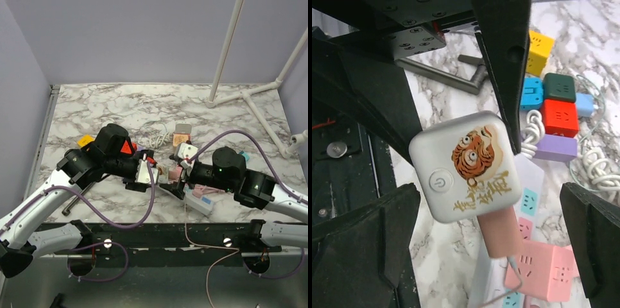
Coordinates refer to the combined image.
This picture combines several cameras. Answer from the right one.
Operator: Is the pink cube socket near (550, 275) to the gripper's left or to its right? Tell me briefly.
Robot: Pretty sure it's right.
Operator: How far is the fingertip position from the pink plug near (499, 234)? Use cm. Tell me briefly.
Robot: That's about 4.0 cm.
